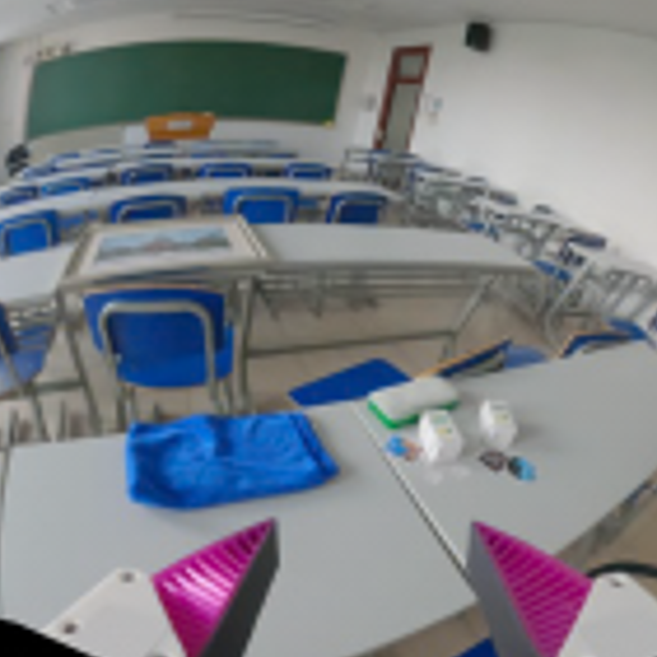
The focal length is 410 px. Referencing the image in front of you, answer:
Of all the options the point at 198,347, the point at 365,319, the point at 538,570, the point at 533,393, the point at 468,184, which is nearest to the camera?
the point at 538,570

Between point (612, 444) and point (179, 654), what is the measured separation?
2.907 ft

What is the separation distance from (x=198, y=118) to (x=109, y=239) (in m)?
4.744

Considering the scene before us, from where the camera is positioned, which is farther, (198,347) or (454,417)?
(198,347)

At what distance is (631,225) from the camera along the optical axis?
299.1 cm

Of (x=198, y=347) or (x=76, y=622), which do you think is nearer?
(x=76, y=622)

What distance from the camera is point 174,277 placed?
1097 mm

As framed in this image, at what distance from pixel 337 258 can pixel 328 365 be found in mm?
999

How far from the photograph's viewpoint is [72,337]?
4.171ft

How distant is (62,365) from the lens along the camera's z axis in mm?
1851

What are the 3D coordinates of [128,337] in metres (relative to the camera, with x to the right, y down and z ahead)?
(-0.528, 0.012, 0.979)

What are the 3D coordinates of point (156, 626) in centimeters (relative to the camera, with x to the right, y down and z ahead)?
(-4.3, 6.7, 6.9)

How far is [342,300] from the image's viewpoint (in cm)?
290.8

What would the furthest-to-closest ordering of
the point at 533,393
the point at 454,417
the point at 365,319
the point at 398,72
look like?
the point at 398,72 → the point at 365,319 → the point at 533,393 → the point at 454,417

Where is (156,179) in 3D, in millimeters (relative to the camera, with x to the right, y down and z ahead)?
(-1205, -1043, 2501)

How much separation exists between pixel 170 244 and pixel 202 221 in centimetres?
25.9

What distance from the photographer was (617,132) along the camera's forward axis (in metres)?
2.903

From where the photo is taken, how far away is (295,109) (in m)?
6.303

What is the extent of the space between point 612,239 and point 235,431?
4.018 metres

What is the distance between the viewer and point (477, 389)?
0.786 m

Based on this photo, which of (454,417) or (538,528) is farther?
(454,417)

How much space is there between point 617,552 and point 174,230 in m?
2.168

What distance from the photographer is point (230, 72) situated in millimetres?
5529
